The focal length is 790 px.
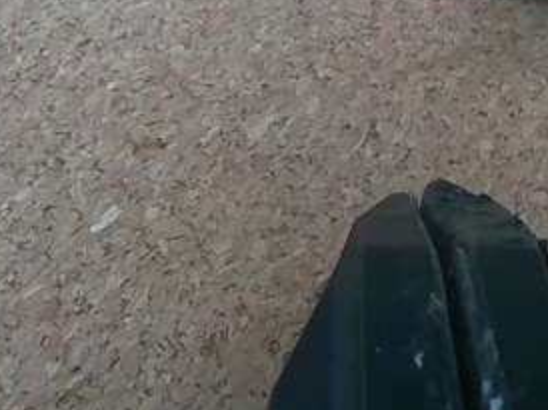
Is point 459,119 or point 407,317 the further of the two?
point 459,119

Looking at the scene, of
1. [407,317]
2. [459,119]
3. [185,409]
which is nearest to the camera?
[407,317]

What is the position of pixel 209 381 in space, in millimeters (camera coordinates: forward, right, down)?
(95, -7, 21)

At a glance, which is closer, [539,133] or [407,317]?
[407,317]

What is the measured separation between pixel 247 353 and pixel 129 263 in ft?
0.066

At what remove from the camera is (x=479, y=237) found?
0.081 metres

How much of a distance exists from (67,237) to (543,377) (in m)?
0.068

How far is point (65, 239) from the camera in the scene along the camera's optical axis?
0.352 feet

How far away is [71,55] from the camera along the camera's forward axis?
12.6cm

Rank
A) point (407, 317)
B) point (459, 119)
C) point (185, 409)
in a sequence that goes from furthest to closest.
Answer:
1. point (459, 119)
2. point (185, 409)
3. point (407, 317)

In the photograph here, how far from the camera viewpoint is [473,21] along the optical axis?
127 millimetres

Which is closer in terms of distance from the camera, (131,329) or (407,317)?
(407,317)

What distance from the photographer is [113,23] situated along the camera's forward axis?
130mm

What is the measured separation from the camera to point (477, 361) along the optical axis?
6.4 cm

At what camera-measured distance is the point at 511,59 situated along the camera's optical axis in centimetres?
12.1

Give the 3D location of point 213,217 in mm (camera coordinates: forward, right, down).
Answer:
(108, -8, 2)

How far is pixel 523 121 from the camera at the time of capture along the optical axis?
114 millimetres

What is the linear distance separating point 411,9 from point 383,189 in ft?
0.123

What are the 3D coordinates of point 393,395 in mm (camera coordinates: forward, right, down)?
(61, 9, 15)

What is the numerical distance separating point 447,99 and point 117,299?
0.183 feet

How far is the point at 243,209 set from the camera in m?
0.108
